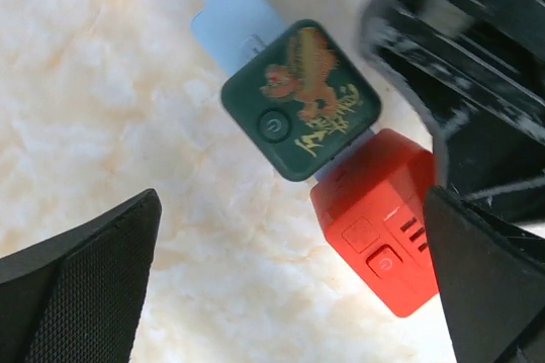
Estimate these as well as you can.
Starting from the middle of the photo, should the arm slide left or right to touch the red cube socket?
Right
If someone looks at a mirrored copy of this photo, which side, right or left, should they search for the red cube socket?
Left
